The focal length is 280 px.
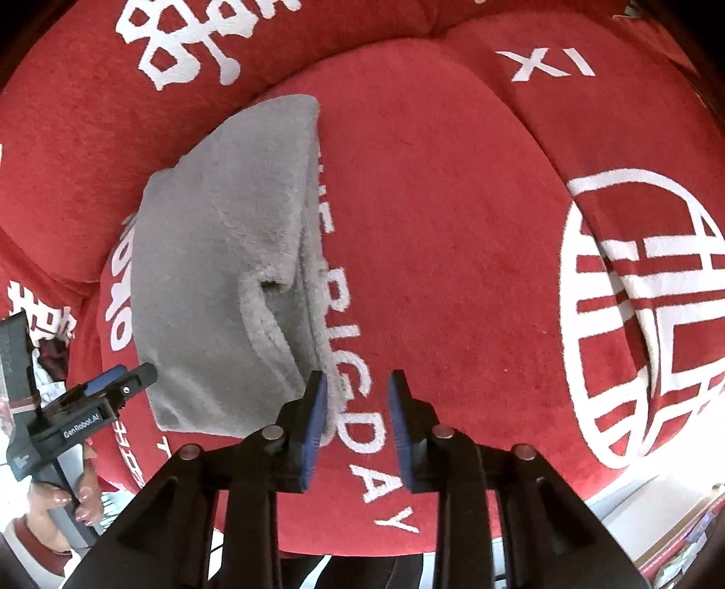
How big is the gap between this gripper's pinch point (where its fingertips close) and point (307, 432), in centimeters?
5.2

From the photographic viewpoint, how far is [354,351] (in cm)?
18.5

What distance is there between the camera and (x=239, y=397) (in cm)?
18.0

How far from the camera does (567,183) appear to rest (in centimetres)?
15.3

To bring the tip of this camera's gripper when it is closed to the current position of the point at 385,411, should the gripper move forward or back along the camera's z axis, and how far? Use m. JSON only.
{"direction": "forward", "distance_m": 0.046}

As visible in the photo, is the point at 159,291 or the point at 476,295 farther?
the point at 159,291

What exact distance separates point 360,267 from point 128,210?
1.207 feet

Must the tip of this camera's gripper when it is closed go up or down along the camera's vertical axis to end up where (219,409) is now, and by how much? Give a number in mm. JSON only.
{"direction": "down", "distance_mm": 40}

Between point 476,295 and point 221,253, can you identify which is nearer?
point 476,295

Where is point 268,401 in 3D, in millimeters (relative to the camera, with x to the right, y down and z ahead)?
(-59, 62, 174)

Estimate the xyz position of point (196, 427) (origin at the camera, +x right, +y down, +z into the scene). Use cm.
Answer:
(-13.3, 10.0, 19.0)

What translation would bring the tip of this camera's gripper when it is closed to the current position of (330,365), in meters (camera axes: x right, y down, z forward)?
(-0.019, 0.001, 0.053)

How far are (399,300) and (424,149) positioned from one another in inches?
4.60

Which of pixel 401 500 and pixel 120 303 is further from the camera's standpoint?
pixel 120 303

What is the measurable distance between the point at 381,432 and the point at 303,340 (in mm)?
82

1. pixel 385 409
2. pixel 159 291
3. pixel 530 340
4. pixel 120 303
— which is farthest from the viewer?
pixel 120 303

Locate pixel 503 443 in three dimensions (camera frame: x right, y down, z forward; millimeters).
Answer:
(94, 87, 146)

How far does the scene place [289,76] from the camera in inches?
8.56

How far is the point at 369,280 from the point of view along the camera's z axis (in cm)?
18.5

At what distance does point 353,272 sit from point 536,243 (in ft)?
0.413

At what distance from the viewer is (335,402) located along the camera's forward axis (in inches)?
7.14

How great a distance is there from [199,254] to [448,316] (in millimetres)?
197

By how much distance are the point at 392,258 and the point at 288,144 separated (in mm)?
119

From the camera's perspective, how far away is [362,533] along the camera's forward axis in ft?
0.593

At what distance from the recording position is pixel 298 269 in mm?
183

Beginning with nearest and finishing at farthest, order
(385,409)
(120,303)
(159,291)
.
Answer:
(385,409)
(159,291)
(120,303)

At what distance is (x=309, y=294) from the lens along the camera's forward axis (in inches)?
7.25
